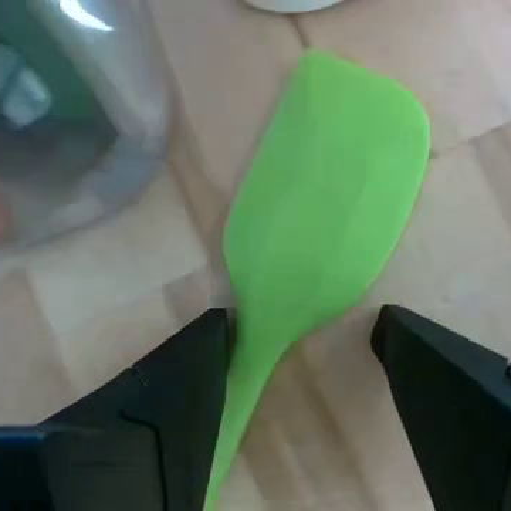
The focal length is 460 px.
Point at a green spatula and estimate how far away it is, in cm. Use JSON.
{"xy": [330, 189], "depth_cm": 9.9}
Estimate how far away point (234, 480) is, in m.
0.09
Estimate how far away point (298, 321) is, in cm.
9.2
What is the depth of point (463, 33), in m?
0.10
